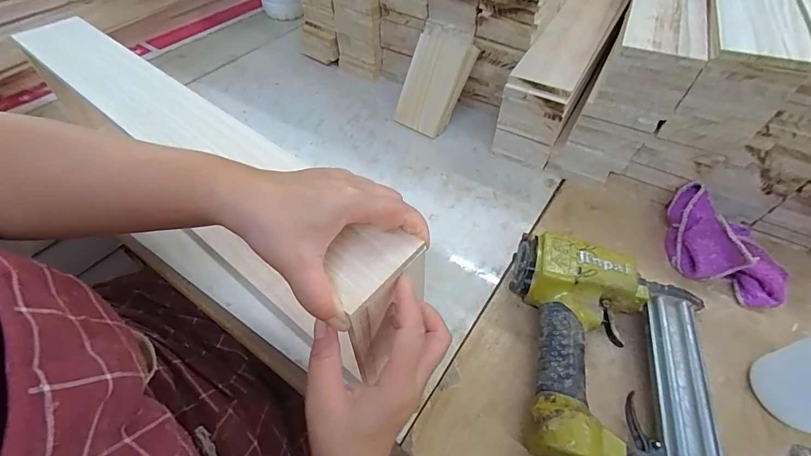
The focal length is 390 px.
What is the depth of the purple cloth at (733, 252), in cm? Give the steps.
Opposite edges: (672, 198), (781, 304)
Actual size ≈ 16.2 cm
Size in pixels = √((781 - 672)² + (304 - 198)²) = 152 px
Distance = focal length · actual size / size in pixels = 390 · 16.2 / 152 = 41.6 cm
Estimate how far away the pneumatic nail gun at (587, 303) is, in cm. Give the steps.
Opposite edges: (572, 236), (572, 455)
Actual size ≈ 18.2 cm
Size in pixels = 455 - 236 = 219 px
Distance = focal length · actual size / size in pixels = 390 · 18.2 / 219 = 32.4 cm
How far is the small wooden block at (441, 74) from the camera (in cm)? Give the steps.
Opposite edges: (455, 30), (412, 129)
Actual size ≈ 15.4 cm
Size in pixels = √((455 - 412)² + (129 - 30)²) = 108 px
Distance = focal length · actual size / size in pixels = 390 · 15.4 / 108 = 55.6 cm
